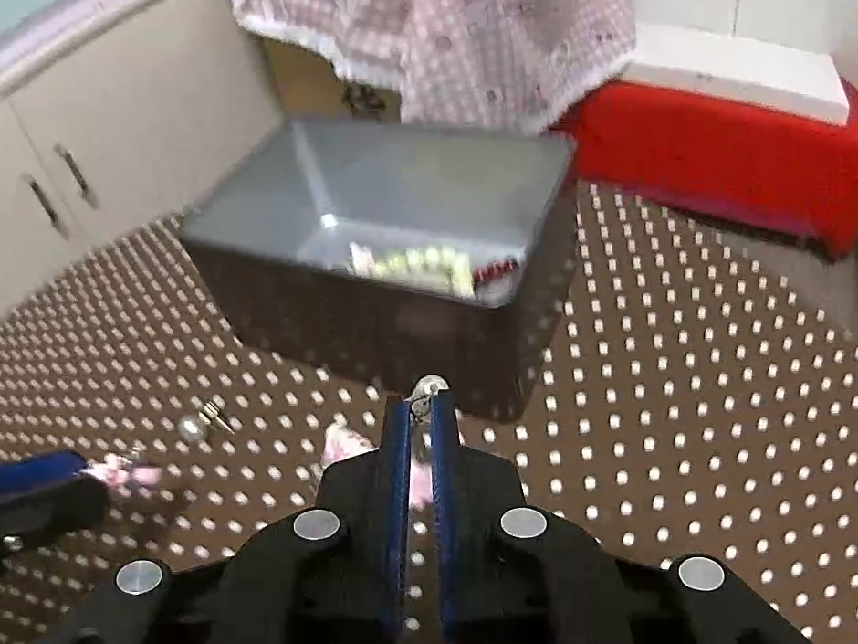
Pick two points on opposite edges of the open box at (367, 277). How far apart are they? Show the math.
True span ≈ 11.5 cm
Edge pixels: (340, 377), (409, 125)
Apparent span = √((409 − 340)² + (377 − 125)²) = 261 px
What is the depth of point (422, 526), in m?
0.18
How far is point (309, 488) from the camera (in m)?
0.20
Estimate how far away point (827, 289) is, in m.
1.04
